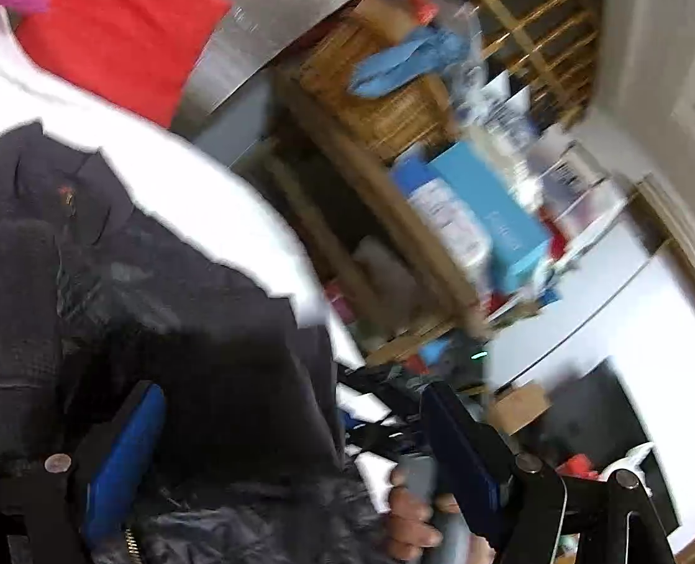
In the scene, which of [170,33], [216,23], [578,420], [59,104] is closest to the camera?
[59,104]

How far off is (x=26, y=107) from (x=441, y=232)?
71.0cm

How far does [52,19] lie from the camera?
14.37 inches

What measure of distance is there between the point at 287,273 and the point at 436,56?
550 mm

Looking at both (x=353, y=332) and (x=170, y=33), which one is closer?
(x=170, y=33)

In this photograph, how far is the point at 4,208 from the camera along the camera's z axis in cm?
18.8

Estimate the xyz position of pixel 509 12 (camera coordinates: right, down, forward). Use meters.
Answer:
(0.783, -1.189, 1.281)

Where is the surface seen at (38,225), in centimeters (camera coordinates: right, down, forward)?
(-22.0, -4.2, 20.6)

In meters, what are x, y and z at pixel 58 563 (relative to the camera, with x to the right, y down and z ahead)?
(-0.045, 0.047, 0.036)

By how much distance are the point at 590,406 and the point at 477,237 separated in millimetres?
2412

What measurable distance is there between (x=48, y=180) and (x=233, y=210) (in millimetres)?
401

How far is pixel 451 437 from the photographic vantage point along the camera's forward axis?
91mm

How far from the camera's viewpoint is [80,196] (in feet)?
0.884

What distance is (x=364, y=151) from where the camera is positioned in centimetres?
78.3

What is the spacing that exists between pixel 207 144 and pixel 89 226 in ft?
2.940

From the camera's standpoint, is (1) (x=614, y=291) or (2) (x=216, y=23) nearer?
(2) (x=216, y=23)

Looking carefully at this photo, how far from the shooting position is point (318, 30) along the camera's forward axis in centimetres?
86.3

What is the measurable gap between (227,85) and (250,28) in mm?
173

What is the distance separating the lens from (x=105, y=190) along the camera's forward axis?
309 mm

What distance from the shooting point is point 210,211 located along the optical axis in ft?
1.814

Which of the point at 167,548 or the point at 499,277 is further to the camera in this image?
the point at 499,277

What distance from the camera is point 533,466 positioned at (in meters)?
0.073

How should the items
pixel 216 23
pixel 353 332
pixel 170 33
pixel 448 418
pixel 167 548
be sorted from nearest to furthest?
pixel 448 418 < pixel 167 548 < pixel 170 33 < pixel 216 23 < pixel 353 332
